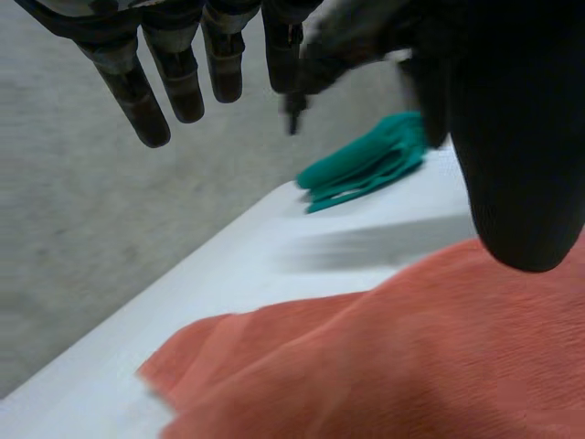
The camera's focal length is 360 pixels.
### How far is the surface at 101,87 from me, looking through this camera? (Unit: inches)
26.3 in

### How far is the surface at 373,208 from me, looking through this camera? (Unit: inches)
19.7 in

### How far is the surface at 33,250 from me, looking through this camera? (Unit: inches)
22.2 in

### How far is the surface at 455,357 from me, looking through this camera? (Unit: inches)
7.9 in

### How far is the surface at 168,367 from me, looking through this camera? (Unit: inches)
12.7 in

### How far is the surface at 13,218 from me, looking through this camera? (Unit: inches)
21.6 in

